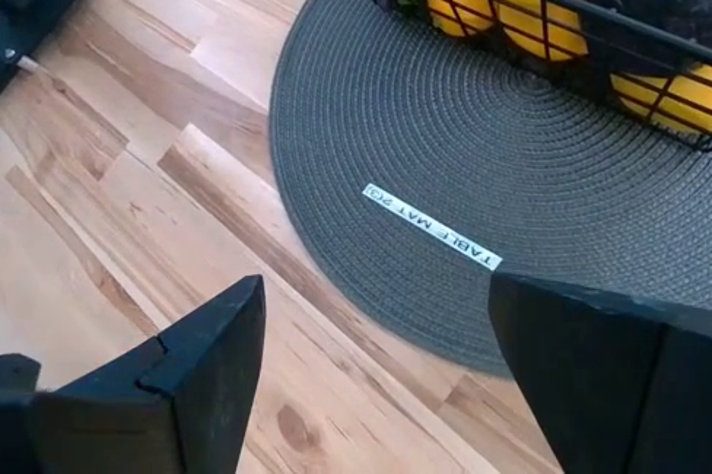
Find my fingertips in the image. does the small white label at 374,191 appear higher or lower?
higher
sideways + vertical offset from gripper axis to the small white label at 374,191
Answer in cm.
right: 1.4 and down: 4.3
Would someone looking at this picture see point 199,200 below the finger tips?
no
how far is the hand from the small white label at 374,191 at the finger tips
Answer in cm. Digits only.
21.3
